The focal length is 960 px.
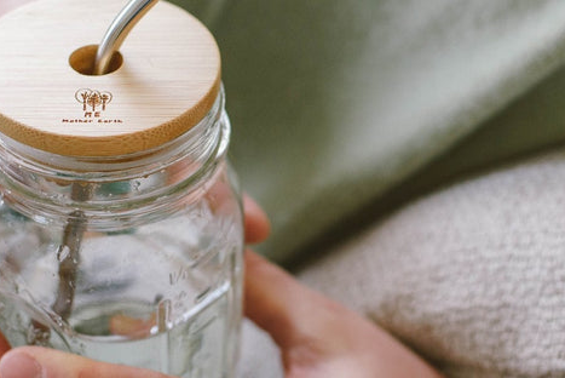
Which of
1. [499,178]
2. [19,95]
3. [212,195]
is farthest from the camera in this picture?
[499,178]

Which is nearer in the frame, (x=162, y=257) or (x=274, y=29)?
(x=162, y=257)

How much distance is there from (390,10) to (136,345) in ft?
0.63

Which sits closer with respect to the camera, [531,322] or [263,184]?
[531,322]

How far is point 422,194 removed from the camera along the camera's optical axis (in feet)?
1.57

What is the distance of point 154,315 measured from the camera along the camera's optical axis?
0.37 metres

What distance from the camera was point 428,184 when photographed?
1.55 ft

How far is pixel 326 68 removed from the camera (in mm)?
468

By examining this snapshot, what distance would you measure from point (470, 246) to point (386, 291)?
42mm

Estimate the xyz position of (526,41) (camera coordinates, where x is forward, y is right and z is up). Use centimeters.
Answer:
(41, 10, 6)

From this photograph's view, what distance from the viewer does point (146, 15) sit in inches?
12.2

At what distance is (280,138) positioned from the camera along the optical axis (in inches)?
19.1

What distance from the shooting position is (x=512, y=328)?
371 millimetres

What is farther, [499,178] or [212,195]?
[499,178]

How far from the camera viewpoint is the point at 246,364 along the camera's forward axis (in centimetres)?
46

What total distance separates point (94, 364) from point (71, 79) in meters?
0.09

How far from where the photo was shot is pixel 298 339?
1.26 ft

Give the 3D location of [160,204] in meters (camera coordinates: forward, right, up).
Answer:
(0.31, -0.04, 0.00)

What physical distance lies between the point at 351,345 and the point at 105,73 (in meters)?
0.15

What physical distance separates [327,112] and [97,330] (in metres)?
0.16

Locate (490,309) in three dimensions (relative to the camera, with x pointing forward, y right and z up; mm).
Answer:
(377, 82, -47)

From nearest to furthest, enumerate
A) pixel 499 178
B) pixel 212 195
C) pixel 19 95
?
pixel 19 95
pixel 212 195
pixel 499 178

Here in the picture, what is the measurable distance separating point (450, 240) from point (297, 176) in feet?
0.32
